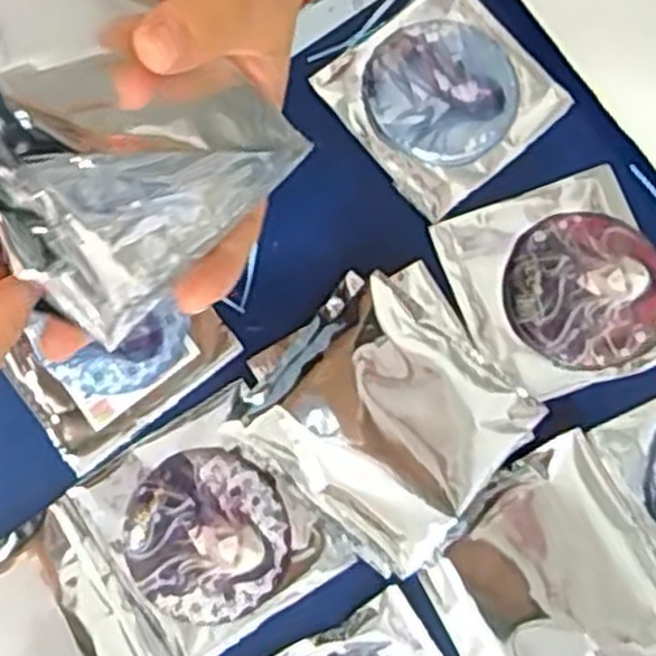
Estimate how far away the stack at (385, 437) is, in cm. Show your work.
Endpoints: (423, 262), (249, 444)
Real size ~ 11.0 cm
Size in pixels = sqrt((423 - 249)**2 + (444 - 262)**2) = 252 px
Focal length ~ 890 px
Depth = focal length * real size / size in pixels = 890 * 11.0 / 252 = 38.8 cm
